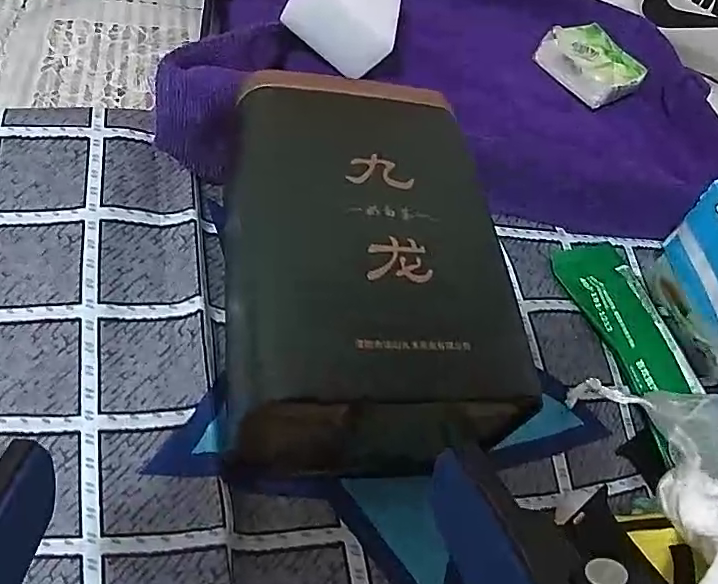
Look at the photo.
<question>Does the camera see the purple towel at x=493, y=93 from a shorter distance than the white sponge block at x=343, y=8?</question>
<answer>no</answer>
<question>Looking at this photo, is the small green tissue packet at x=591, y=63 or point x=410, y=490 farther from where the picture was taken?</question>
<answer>the small green tissue packet at x=591, y=63</answer>
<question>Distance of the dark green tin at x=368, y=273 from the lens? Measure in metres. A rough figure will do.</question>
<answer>0.16 metres</answer>
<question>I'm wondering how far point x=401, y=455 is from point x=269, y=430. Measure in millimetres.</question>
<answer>48 millimetres</answer>
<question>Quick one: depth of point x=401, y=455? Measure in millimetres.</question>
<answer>178 millimetres</answer>
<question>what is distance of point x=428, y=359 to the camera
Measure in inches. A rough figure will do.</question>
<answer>6 inches</answer>
